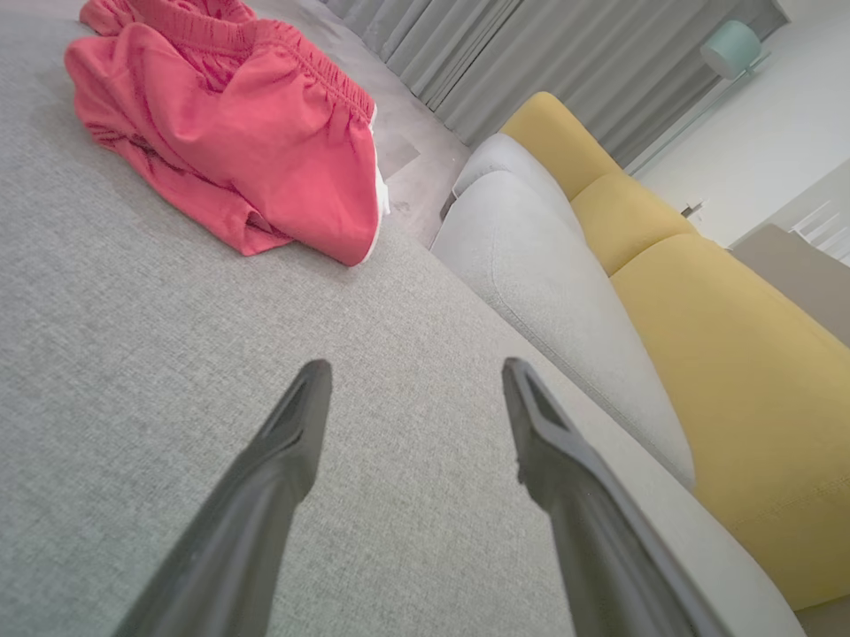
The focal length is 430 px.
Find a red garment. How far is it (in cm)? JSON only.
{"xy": [215, 98], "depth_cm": 20.9}
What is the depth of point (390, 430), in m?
0.221
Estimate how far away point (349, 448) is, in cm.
19.8
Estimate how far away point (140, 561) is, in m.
0.129
